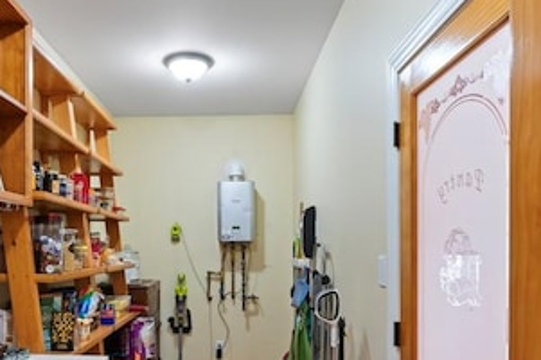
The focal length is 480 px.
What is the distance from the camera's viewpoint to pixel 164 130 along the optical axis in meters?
4.80

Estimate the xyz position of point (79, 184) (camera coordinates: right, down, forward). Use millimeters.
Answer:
(-1114, 29, 2673)

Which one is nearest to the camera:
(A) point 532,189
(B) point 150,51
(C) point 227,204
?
(A) point 532,189

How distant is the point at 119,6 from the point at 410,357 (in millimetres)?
2267

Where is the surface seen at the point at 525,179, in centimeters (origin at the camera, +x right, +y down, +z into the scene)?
(35, 1, 74)

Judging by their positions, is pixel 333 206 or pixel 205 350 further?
pixel 205 350

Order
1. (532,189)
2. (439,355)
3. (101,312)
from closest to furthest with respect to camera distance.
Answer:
(532,189)
(439,355)
(101,312)

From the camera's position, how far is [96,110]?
3055 millimetres

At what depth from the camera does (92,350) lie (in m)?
2.60

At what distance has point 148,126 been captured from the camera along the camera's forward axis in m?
4.79

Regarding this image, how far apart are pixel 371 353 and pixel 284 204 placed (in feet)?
8.86

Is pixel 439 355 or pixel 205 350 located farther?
pixel 205 350

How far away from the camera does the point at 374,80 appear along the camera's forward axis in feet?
7.48

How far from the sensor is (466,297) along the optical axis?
1413 millimetres

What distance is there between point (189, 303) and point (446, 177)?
3500 millimetres

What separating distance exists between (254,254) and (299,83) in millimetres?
1660

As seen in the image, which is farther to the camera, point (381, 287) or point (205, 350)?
point (205, 350)

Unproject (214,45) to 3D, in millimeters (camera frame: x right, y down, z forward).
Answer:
(-390, -849, 3245)

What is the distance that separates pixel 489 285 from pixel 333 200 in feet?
5.69

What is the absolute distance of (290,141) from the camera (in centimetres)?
488

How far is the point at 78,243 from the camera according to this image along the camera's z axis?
252 centimetres

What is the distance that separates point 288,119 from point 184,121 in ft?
3.37

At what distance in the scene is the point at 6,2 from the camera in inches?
70.8
